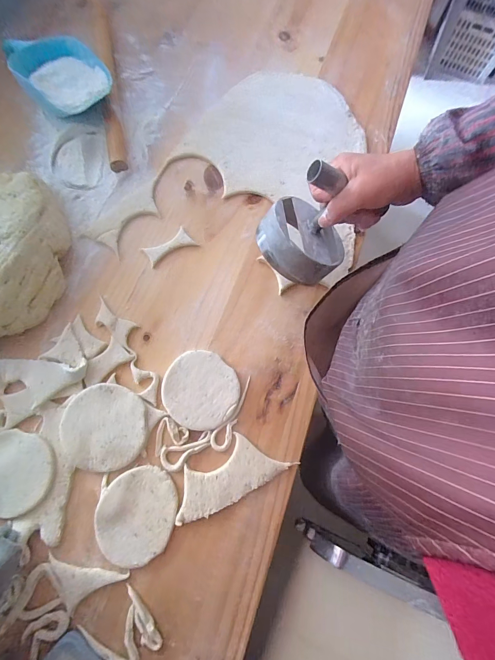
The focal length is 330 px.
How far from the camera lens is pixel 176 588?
0.403 m

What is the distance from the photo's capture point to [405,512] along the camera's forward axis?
195 millimetres

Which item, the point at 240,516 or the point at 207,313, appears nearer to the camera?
the point at 240,516

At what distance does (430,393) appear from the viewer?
19.4 centimetres

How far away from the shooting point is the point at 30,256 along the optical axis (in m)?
0.449

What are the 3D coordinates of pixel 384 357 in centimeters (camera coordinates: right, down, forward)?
(10.5, 2.1, 24.8)

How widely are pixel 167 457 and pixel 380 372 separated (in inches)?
12.38

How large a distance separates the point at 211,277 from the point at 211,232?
8.0 centimetres

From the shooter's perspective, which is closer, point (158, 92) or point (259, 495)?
point (259, 495)

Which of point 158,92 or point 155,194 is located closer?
point 155,194

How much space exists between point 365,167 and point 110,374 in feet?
1.370

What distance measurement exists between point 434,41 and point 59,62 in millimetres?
2108

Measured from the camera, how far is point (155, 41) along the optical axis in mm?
661

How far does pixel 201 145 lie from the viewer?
1.895 feet

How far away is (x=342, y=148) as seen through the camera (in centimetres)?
58.0

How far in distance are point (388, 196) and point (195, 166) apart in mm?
359

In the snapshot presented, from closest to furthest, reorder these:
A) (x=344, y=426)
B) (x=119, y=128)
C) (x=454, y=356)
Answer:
1. (x=454, y=356)
2. (x=344, y=426)
3. (x=119, y=128)

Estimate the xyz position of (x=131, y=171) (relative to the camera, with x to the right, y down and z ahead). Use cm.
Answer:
(-20.0, -27.4, 56.2)

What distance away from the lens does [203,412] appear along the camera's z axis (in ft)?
1.492

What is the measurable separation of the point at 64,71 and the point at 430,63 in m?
2.088

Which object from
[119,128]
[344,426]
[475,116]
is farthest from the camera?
[119,128]

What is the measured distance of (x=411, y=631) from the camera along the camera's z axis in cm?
47.6

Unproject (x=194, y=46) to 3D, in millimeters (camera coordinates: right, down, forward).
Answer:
(-107, -573, 657)
